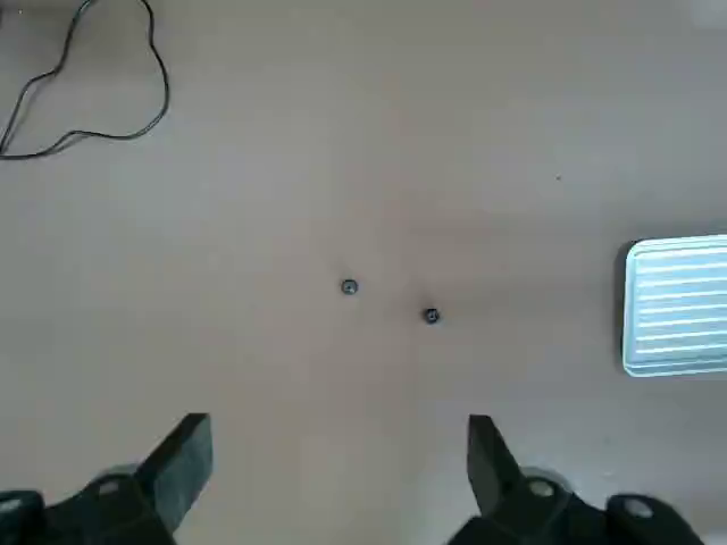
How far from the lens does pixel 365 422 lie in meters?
0.647

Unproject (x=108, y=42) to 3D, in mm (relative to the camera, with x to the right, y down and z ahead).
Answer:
(-325, -299, 552)

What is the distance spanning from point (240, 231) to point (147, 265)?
13.7 cm

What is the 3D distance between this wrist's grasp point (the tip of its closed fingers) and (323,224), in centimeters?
45.9

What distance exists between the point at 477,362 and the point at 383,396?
0.475 feet

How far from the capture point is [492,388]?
64.2 cm

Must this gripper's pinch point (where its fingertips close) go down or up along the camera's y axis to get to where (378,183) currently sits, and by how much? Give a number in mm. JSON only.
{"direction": "up", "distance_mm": 178}

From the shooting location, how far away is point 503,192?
1.950ft

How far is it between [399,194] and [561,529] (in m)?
0.531

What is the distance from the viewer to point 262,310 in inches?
24.18

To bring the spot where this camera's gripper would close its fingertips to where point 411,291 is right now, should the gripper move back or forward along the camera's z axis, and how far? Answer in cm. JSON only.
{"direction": "forward", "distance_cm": 45.8}

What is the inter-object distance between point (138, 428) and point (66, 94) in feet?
1.528

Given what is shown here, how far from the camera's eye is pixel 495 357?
2.081 feet

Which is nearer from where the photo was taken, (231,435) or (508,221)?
(508,221)

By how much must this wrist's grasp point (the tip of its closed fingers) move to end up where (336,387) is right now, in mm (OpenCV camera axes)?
(-33, 107, 480)

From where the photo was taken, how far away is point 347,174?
585 millimetres

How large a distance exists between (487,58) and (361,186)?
0.231 metres

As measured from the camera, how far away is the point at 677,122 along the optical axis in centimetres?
58.4

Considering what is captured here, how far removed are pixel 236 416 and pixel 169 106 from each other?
0.435m

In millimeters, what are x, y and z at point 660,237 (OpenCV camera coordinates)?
(412, -57, 611)

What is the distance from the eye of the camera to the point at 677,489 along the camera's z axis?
67.8 centimetres

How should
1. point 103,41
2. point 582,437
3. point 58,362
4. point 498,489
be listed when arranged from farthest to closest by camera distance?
point 582,437, point 58,362, point 103,41, point 498,489

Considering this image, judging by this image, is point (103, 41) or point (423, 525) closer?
point (103, 41)

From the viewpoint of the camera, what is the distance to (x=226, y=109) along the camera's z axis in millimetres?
568

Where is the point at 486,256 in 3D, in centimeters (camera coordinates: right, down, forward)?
(16.7, -3.1, 60.9)

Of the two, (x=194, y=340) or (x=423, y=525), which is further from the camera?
(x=423, y=525)

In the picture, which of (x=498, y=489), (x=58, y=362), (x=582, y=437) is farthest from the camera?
(x=582, y=437)
